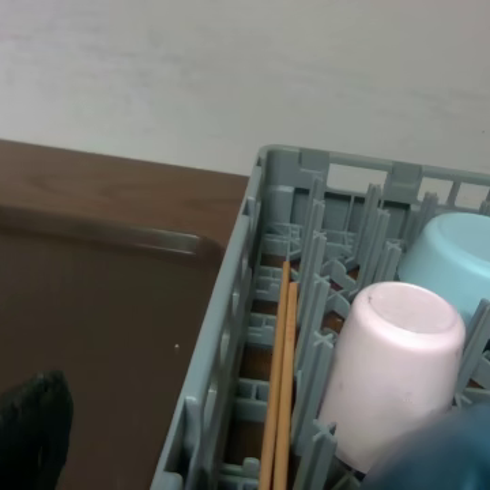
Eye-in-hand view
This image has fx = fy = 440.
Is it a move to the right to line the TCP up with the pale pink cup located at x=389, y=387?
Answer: Yes
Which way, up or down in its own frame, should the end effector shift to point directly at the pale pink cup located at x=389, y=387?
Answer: Down
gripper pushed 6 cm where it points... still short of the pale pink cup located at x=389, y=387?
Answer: Yes
